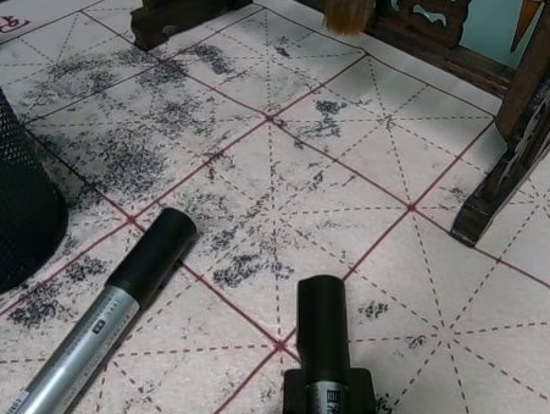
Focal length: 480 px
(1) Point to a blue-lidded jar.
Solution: There isn't a blue-lidded jar in this view.
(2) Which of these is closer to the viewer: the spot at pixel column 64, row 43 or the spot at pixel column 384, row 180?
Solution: The spot at pixel column 384, row 180.
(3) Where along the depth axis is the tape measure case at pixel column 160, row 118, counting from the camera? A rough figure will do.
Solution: No tape measure case in view, so I can't say.
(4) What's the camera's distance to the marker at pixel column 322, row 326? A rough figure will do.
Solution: About 165 mm.
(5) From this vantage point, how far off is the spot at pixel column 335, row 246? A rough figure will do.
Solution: About 233 mm.
